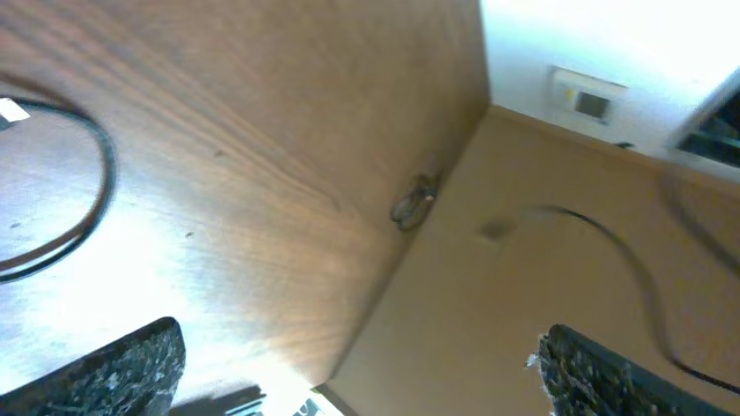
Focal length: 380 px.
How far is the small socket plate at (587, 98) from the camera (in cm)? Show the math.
True size ≈ 12.1 cm
Edge pixels: (553, 89), (617, 108)
Apparent size = √((617 - 553)² + (108 - 89)²) = 67 px
Depth = focal length · true size / apparent size = 380 · 12.1 / 67 = 68.6 cm
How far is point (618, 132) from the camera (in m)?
0.78
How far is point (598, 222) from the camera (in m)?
0.82
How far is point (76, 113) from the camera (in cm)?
23.2
